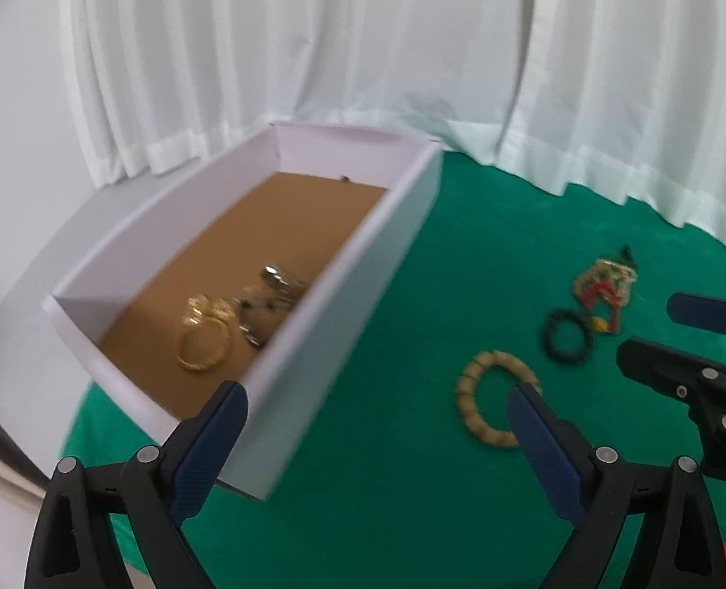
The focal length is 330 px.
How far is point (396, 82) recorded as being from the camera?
0.533 meters

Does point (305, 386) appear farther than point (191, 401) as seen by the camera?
No

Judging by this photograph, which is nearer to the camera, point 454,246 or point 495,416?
point 495,416

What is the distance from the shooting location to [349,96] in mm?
566

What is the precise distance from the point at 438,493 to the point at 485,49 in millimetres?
670

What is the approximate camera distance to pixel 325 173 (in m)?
0.560

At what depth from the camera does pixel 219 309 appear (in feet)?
1.171

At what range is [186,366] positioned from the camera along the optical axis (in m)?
0.302

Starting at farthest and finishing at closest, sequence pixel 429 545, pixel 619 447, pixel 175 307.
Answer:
pixel 175 307, pixel 619 447, pixel 429 545

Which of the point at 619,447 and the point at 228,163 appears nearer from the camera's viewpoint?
the point at 619,447

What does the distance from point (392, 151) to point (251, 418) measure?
43.6 centimetres

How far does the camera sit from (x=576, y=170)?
0.546 meters

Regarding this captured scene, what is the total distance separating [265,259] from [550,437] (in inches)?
15.62

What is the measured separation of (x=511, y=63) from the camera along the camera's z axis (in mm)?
460

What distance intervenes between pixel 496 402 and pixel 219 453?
0.253 m

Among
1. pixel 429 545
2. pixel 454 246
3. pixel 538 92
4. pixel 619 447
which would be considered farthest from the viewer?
pixel 538 92

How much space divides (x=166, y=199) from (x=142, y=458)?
1.377 feet

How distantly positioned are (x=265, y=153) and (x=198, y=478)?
577 mm

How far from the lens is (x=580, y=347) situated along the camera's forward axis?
0.301 meters

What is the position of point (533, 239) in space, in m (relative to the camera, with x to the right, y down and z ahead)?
(0.248, -0.080, 0.432)

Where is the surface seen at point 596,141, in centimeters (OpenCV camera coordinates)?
(46.5, -30.8, 48.3)

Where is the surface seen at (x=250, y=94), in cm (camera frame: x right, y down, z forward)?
(-24.1, -42.2, 57.6)

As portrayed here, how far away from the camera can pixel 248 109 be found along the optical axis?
0.595m
